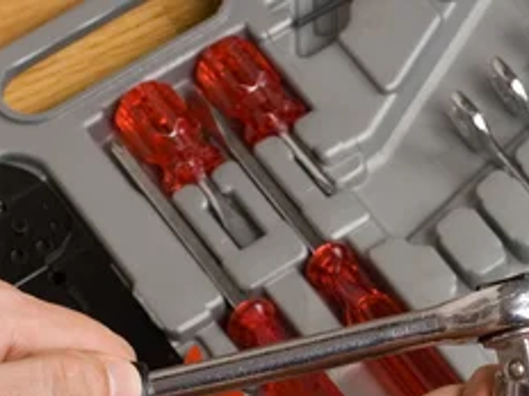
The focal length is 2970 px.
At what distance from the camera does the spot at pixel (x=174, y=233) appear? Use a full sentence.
The image puts the spot at pixel (x=174, y=233) at a depth of 1.21 m.
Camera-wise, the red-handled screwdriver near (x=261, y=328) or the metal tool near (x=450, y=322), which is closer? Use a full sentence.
Comparing the red-handled screwdriver near (x=261, y=328) with the metal tool near (x=450, y=322), the nearer to the camera is the metal tool.
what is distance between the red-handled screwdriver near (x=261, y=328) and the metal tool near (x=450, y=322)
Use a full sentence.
The straight-line distance between the red-handled screwdriver near (x=261, y=328) and the metal tool near (x=450, y=322) is 0.21 m.
